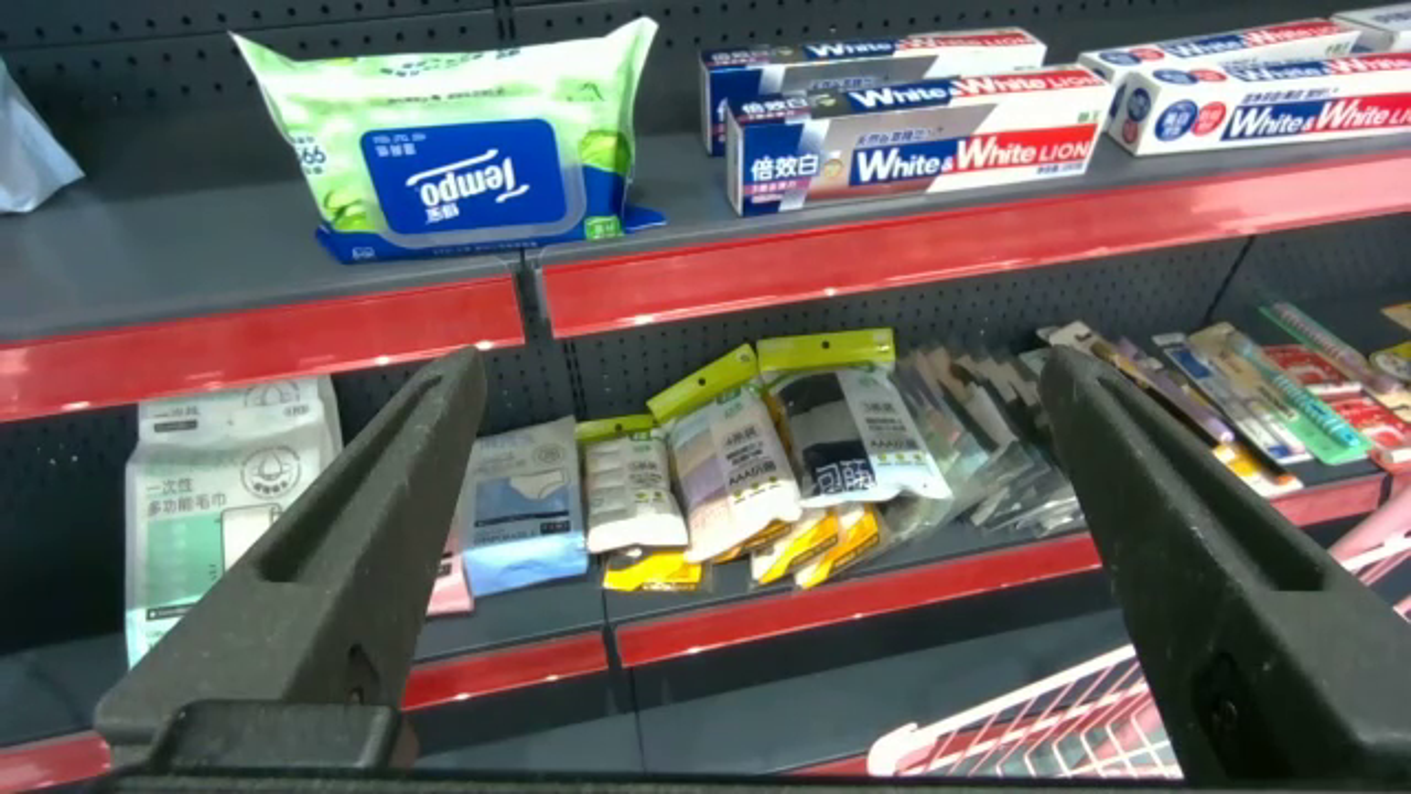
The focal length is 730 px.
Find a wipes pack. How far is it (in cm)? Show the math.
Pixel: (453, 144)
Edge pixels: (445, 54), (452, 253)
Span in pixels = √((452 - 445)² + (253 - 54)²) = 199 px
Real span ≈ 10.1 cm
Depth = focal length · real span / span in pixels = 730 · 10.1 / 199 = 37.1 cm
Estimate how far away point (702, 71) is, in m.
0.48
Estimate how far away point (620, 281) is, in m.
0.41
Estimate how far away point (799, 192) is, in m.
0.43
